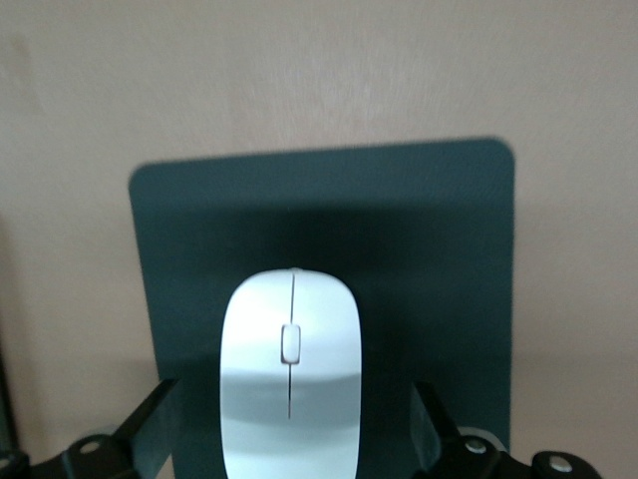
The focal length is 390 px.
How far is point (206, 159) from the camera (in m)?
0.163
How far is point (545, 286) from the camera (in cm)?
16.9
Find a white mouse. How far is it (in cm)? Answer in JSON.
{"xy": [291, 336], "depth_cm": 15.6}
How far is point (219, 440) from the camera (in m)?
0.186
